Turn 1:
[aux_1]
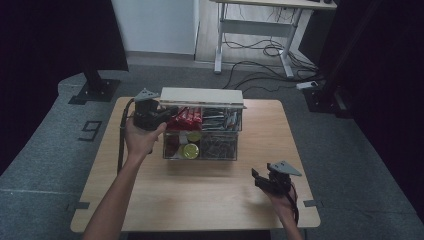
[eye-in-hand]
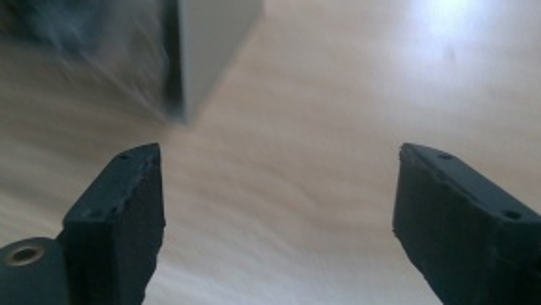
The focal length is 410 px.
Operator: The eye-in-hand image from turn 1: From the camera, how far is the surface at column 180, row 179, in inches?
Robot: 7.9
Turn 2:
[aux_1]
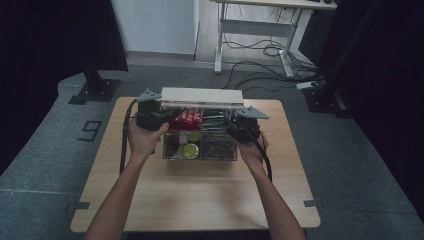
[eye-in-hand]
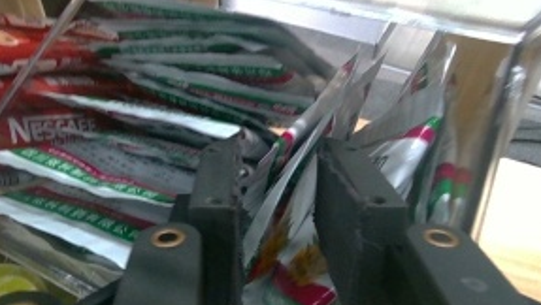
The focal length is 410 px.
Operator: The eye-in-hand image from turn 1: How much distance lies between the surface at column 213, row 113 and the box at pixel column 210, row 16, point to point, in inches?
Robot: 2.1
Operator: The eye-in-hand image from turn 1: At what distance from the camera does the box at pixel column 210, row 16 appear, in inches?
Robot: 8.3
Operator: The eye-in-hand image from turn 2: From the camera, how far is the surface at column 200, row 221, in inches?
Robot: 2.8
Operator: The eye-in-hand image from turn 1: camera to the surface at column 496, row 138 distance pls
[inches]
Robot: 8.7
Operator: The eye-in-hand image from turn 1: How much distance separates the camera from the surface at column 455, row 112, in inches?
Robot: 9.2
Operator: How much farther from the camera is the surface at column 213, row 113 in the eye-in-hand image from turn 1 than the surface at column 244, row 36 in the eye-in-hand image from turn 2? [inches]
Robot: 4.0
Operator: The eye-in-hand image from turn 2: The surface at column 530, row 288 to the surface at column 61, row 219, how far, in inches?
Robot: 13.7
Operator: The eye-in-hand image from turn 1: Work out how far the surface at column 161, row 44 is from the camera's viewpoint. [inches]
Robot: 7.4
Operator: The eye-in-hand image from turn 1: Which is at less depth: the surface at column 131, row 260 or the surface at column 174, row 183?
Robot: surface at column 131, row 260
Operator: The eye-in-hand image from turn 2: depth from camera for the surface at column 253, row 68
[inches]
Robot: 5.1
